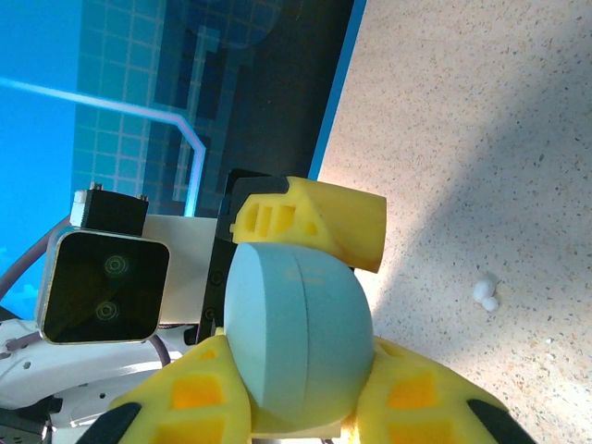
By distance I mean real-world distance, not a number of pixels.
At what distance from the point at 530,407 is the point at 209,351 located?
293mm

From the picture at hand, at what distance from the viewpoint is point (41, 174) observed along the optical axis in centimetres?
57.6

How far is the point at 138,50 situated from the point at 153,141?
0.459 feet

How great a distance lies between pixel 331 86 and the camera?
2.196 feet

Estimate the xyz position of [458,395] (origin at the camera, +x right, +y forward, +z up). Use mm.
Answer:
(28, 63, -30)

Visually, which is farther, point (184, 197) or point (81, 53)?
point (184, 197)

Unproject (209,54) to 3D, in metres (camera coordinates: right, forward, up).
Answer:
(-0.145, 0.593, 0.283)

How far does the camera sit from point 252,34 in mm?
604

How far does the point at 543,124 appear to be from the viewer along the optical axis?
0.289 metres

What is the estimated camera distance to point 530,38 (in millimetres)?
309

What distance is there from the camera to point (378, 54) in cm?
52.6

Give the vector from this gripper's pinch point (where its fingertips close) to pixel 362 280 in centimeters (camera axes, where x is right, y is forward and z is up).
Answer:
(8.7, 40.2, -4.1)

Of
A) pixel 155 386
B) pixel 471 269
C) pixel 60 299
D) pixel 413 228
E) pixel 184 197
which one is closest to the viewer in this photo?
pixel 155 386

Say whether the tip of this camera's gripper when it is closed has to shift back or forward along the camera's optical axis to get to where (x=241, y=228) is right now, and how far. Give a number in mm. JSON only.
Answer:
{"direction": "forward", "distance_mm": 43}

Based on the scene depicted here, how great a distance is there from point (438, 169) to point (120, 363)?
1.170 ft

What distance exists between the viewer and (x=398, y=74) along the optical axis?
47.7cm

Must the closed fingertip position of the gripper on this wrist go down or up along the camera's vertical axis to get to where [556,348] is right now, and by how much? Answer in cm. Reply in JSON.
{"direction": "down", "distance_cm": 5.4}

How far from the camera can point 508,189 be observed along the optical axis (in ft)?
1.018

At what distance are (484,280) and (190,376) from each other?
307 mm

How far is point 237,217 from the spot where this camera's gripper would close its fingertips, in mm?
65

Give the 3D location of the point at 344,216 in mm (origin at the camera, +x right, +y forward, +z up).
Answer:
(13, 101, 2)

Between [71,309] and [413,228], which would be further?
[413,228]

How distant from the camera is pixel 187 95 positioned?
0.605 meters

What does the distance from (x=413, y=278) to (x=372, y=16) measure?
16.26 inches

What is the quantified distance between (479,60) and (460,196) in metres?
0.136

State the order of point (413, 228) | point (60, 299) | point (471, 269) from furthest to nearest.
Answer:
point (413, 228) > point (471, 269) > point (60, 299)
